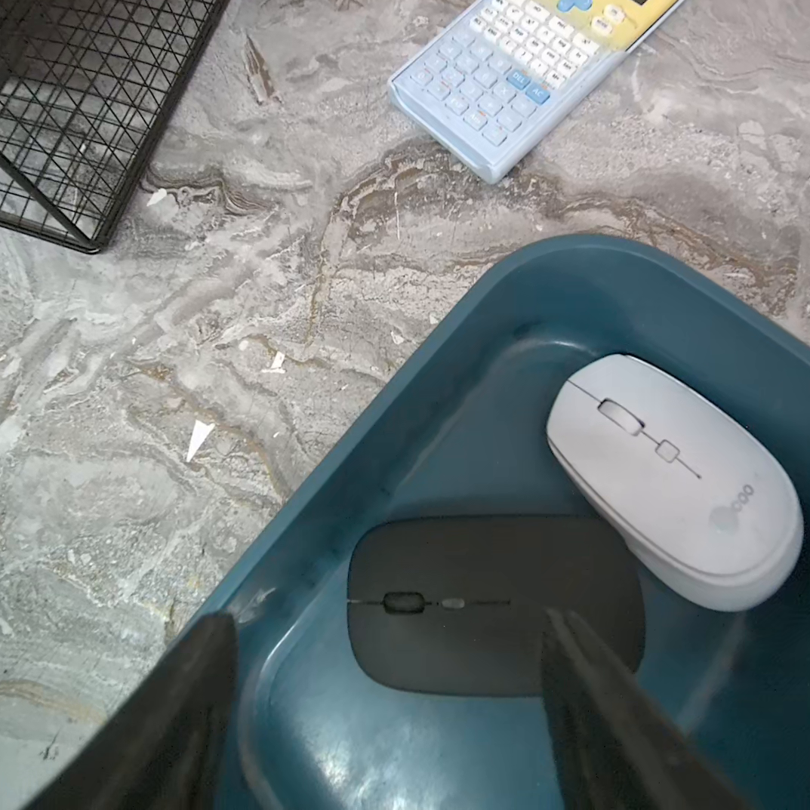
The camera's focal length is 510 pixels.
claw tip to the black mouse located at <457, 585> distance (millimeters) = 102
the white oval computer mouse located at <694, 494> forward distance from tips along the gripper's axis (millimeters) = 82
the white oval computer mouse located at <694, 494> L/R of the fingertips = right
